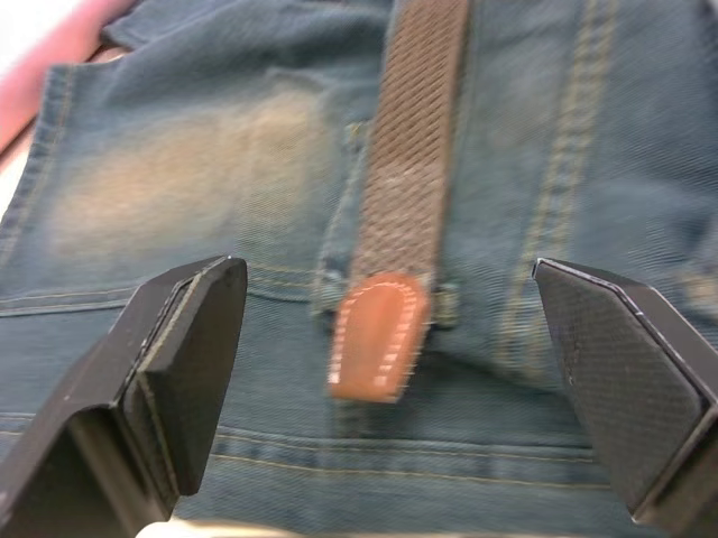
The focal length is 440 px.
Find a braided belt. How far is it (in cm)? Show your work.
Location: (405, 191)
Edges: (363, 194), (445, 204)
Apparent size = √((445 − 363)² + (204 − 194)²) = 83 px
True size ≈ 2.7 cm
Depth = focal length × true size / apparent size = 440 × 2.7 / 83 = 14.3 cm
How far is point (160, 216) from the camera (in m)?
0.21
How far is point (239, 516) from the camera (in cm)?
13.5
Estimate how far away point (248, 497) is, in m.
0.14
